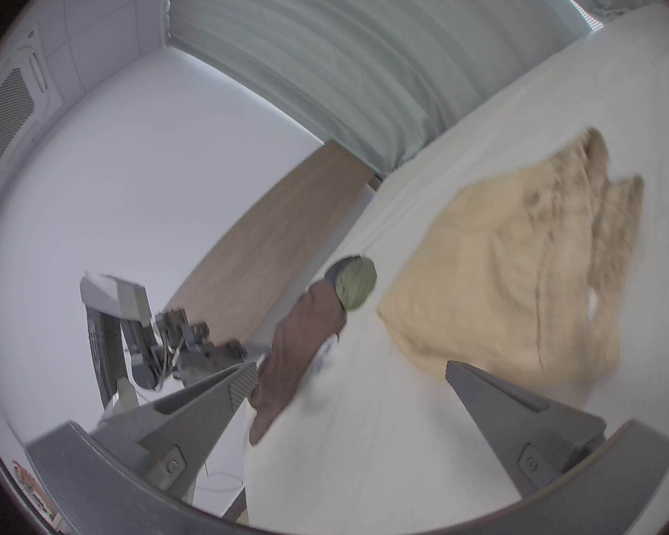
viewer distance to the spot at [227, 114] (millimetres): 1081
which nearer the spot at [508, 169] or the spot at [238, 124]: spot at [508, 169]
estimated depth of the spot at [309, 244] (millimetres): 1036
